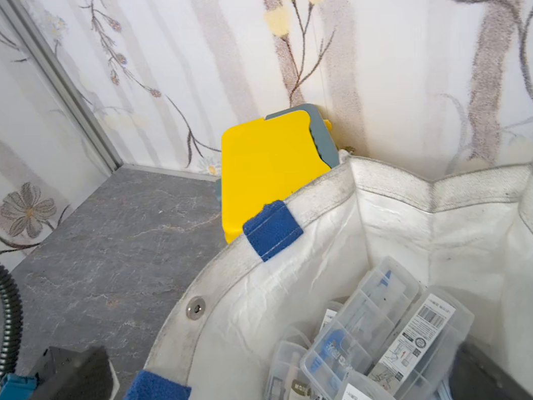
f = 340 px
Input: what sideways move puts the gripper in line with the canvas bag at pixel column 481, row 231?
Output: About 6.0 in to the right.
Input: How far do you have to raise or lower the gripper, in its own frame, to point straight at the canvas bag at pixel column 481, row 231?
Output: You'd move 2.4 in down.
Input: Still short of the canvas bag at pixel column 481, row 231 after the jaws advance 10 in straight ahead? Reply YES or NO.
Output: NO
